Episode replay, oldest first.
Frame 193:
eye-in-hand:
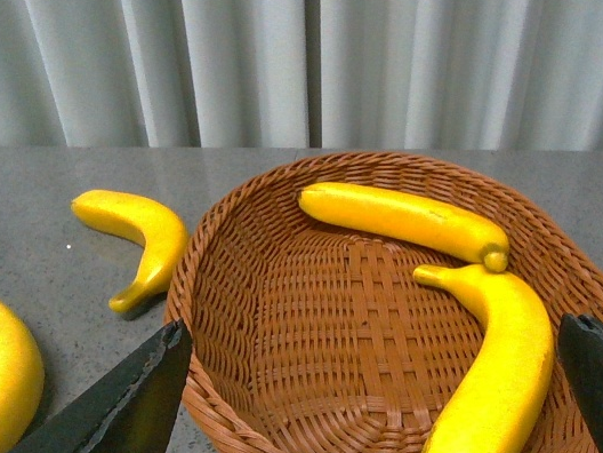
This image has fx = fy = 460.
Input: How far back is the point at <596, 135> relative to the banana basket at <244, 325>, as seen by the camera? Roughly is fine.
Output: The point at <596, 135> is more remote from the camera than the banana basket at <244, 325> by 31 cm.
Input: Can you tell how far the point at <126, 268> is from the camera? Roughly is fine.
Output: The distance between the camera and the point at <126, 268> comes out to 39 cm.
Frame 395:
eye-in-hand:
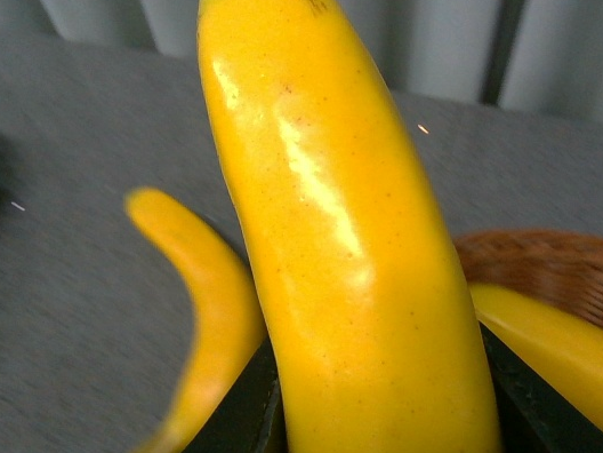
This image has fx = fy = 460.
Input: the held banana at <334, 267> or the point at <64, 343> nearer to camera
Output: Of the held banana at <334, 267> and the point at <64, 343>, the lower depth value goes to the held banana at <334, 267>.
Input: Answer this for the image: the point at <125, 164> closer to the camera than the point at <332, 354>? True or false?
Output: False.
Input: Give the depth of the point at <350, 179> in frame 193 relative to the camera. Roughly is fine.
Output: From the lens, the point at <350, 179> in frame 193 is about 42 cm away.
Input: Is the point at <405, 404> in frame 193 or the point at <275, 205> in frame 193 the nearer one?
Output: Looking at the point at <405, 404> in frame 193 and the point at <275, 205> in frame 193, the camera sits closer to the point at <405, 404> in frame 193.
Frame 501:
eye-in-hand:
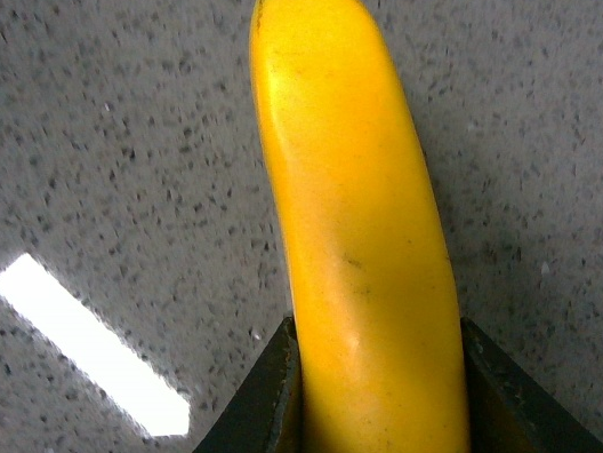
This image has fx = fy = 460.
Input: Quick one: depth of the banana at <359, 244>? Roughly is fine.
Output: The camera is separated from the banana at <359, 244> by 8 cm.
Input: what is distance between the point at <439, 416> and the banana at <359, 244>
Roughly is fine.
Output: Measured in 3D, the distance from the point at <439, 416> to the banana at <359, 244> is 3 cm.
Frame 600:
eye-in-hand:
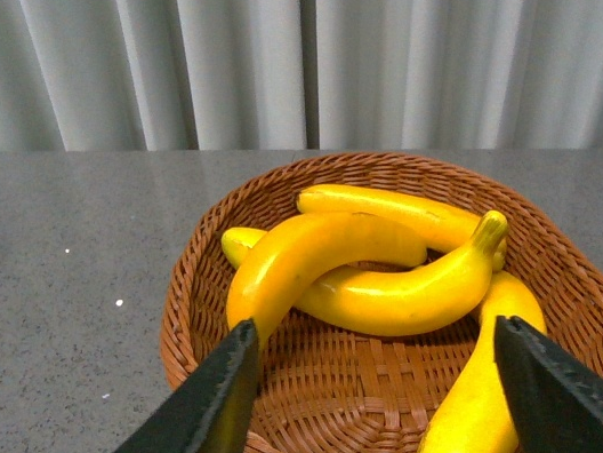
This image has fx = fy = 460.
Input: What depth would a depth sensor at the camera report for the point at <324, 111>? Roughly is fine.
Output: The range from the camera to the point at <324, 111> is 62 cm.
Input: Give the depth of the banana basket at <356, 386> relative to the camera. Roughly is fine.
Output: The depth at the banana basket at <356, 386> is 27 cm.
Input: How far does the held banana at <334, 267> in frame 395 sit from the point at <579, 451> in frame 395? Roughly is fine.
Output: Measured in 3D, the distance from the point at <579, 451> in frame 395 to the held banana at <334, 267> in frame 395 is 4 cm.
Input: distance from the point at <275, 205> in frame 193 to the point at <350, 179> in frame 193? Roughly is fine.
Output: The distance of the point at <275, 205> in frame 193 from the point at <350, 179> in frame 193 is about 7 cm.
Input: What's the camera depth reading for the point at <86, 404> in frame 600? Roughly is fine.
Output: The point at <86, 404> in frame 600 has a depth from the camera of 27 cm.
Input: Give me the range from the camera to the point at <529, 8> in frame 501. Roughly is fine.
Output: From where the picture was taken, the point at <529, 8> in frame 501 is about 14 cm away.
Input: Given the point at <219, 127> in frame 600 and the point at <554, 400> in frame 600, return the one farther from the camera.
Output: Between the point at <219, 127> in frame 600 and the point at <554, 400> in frame 600, the one lying at greater depth is the point at <219, 127> in frame 600.
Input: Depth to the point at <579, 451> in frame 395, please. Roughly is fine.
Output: Measured from the camera, the point at <579, 451> in frame 395 is 6 cm away.
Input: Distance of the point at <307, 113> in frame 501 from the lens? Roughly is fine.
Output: The point at <307, 113> in frame 501 sits 8 cm from the camera.
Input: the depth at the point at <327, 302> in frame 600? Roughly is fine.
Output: The point at <327, 302> in frame 600 appears at a camera distance of 29 cm.
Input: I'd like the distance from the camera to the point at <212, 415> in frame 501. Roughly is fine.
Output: Seen from the camera, the point at <212, 415> in frame 501 lies at a depth of 11 cm.
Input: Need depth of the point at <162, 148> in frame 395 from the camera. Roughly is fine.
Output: Along the camera's viewing axis, the point at <162, 148> in frame 395 is 41 cm out.
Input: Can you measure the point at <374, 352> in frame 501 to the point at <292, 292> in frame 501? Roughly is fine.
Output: The segment joining the point at <374, 352> in frame 501 and the point at <292, 292> in frame 501 has a length of 2 cm.
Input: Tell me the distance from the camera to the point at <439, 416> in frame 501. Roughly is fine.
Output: The distance from the camera to the point at <439, 416> in frame 501 is 8 cm.
